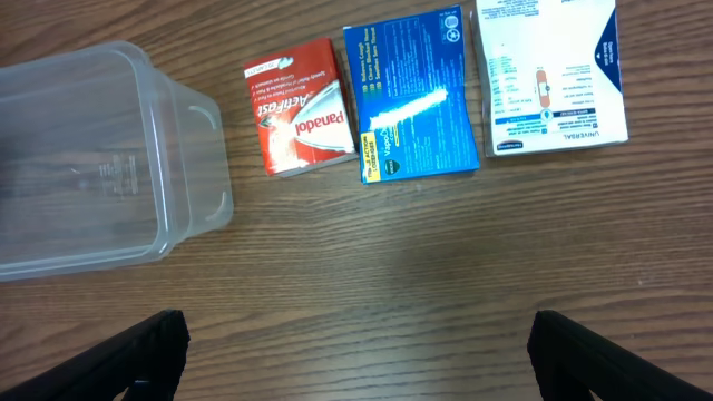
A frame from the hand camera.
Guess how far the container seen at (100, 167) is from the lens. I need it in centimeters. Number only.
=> 33.4
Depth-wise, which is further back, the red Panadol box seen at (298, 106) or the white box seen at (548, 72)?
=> red Panadol box
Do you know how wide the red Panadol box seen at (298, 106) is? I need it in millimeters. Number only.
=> 71
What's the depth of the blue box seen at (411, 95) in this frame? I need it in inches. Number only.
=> 9.7
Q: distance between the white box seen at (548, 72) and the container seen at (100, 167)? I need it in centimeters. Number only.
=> 37.8
